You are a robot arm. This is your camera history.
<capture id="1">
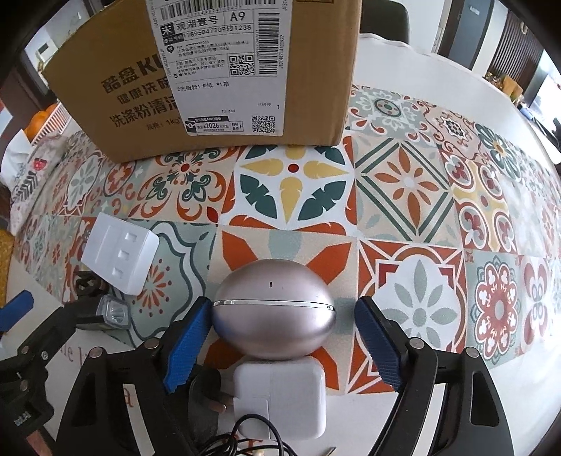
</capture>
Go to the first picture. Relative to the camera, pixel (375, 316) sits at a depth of 3 inches.
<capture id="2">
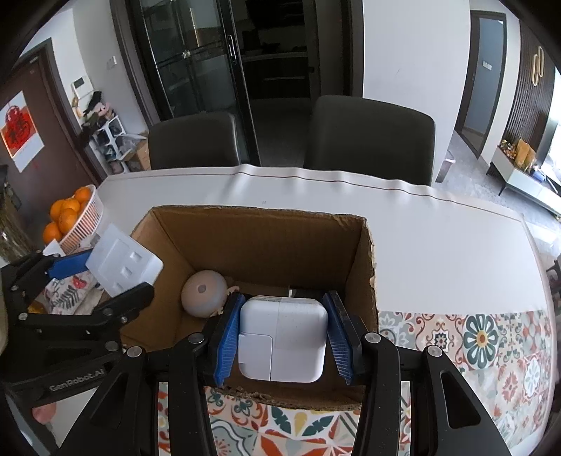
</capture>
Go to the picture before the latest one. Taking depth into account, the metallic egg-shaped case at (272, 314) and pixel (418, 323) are 4 inches apart.
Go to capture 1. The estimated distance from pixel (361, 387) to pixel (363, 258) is 3 inches.
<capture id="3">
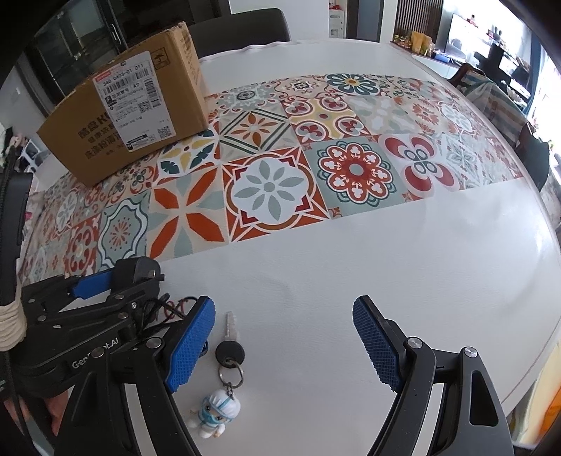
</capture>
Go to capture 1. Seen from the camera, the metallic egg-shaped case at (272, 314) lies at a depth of 4 inches.
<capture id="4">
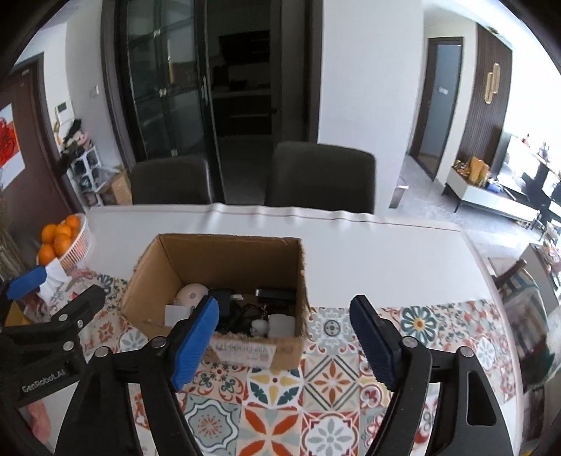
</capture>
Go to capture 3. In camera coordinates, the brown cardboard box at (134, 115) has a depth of 7 inches.
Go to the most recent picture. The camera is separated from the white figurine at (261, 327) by 13 inches.
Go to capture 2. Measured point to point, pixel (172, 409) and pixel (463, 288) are 16 inches apart.
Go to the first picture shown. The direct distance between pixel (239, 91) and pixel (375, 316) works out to 6 inches.
